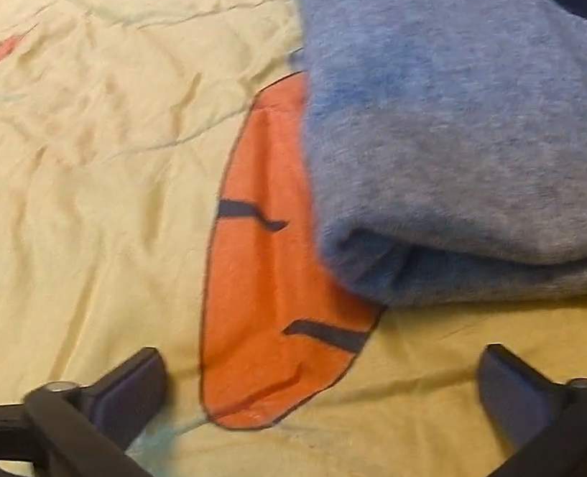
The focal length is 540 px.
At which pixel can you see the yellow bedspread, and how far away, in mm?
[29,151], 228 mm

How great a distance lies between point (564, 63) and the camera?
0.663ft

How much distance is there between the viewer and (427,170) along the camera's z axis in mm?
160

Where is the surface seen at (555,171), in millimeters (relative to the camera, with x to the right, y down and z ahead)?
(93, -24, 175)

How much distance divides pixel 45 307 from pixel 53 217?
4.4 cm

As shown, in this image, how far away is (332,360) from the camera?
151 mm

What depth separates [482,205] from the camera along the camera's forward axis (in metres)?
0.16

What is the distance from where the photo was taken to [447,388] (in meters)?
0.14

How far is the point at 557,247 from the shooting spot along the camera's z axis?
15.3cm

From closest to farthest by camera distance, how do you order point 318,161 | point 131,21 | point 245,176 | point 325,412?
point 325,412 < point 318,161 < point 245,176 < point 131,21

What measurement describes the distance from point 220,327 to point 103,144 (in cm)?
11.6

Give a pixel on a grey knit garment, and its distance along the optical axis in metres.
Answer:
(517, 129), 0.188 metres

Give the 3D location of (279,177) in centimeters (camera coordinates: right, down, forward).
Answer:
(-0.5, -2.4, 20.6)

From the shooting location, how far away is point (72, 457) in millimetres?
74

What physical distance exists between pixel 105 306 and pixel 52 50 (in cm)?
21.2

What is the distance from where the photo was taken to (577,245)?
153 millimetres

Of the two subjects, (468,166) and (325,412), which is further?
(468,166)

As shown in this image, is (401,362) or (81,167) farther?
(81,167)

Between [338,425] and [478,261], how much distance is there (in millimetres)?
66
